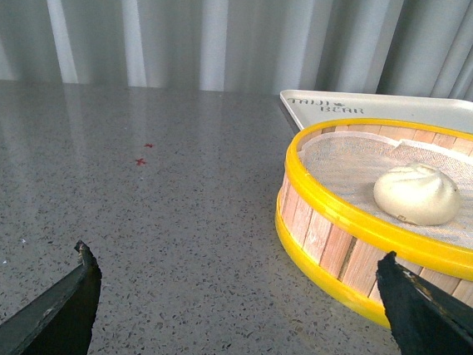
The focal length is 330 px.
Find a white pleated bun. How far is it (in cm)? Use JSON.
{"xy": [415, 193], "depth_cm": 24.7}
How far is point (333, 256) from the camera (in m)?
0.219
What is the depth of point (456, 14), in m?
0.587
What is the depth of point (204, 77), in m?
0.672
